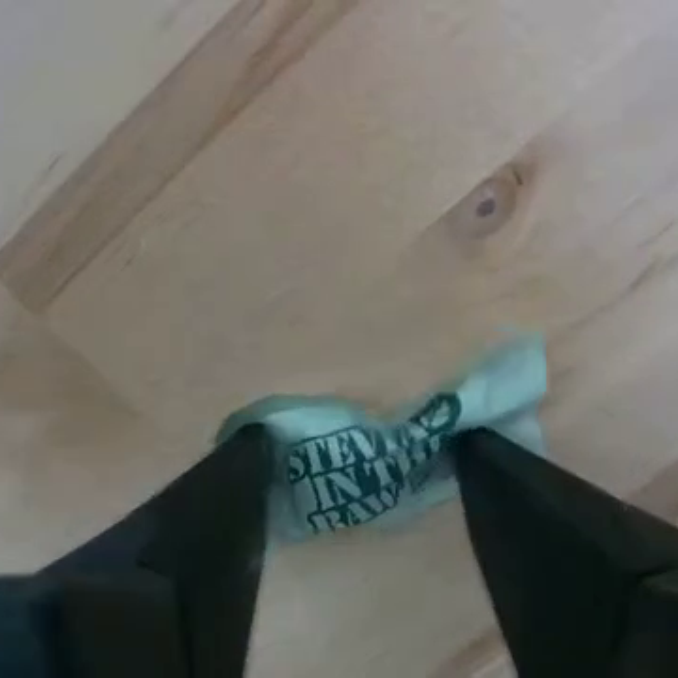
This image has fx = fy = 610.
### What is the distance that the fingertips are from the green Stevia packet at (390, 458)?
0.5 cm

